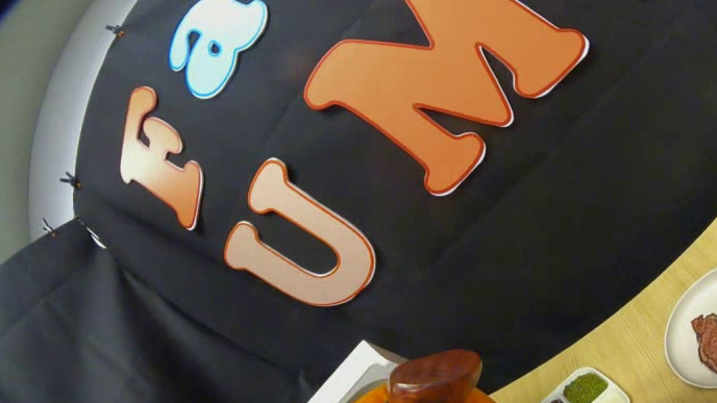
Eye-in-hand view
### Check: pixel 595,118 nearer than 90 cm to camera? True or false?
True

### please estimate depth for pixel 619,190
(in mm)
435 mm

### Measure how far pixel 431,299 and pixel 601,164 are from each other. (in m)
0.431 m

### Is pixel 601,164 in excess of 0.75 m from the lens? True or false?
False

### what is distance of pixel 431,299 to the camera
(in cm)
61.9 cm

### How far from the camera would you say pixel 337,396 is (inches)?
9.4 in

